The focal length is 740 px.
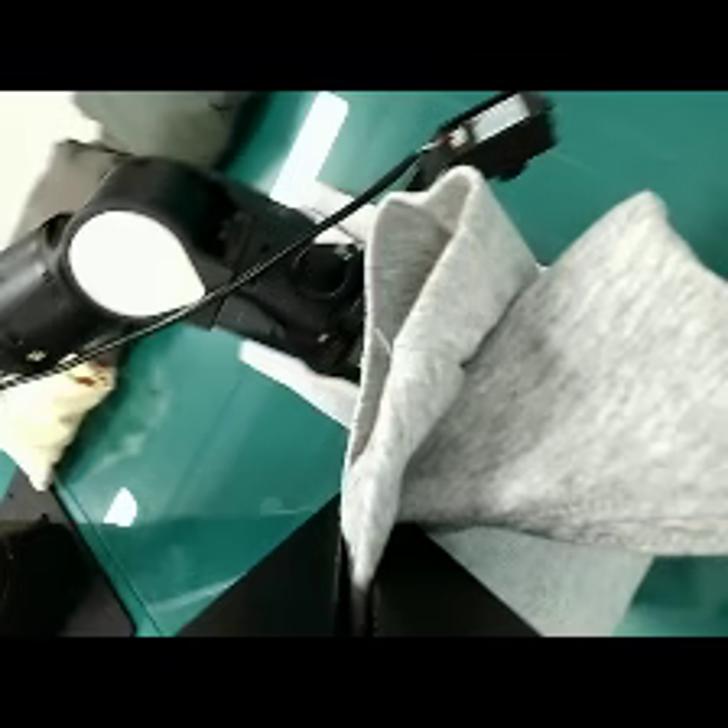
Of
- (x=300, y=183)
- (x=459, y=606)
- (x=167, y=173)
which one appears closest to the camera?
(x=459, y=606)

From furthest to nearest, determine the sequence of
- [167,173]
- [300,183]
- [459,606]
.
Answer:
[300,183] > [167,173] > [459,606]

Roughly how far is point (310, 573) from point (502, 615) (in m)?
0.032

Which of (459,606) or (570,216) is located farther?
(570,216)

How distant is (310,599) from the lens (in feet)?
0.378

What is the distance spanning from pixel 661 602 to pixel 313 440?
0.252m

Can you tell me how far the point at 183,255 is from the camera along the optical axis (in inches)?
12.41

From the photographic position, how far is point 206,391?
2.059 feet

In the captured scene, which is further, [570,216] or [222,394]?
[222,394]

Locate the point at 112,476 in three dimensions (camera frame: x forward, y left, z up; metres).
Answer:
(0.711, 0.195, -0.068)

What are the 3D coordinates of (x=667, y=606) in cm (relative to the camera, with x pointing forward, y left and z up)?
(37.4, -17.6, -10.1)

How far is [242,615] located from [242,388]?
0.493 metres

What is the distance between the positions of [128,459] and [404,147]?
0.376 m

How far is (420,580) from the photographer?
0.125m

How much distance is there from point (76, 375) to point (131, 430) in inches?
2.79

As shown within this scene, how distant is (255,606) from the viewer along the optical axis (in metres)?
0.113

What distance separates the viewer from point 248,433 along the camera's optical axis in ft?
1.935

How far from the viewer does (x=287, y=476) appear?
55.8 centimetres

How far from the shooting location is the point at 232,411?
60.4cm

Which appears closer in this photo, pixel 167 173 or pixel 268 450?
pixel 167 173

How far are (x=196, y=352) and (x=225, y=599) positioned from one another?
0.536 meters

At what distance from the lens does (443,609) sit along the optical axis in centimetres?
11.4

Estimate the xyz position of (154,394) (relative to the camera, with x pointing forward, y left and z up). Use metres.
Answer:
(0.675, 0.146, 0.009)
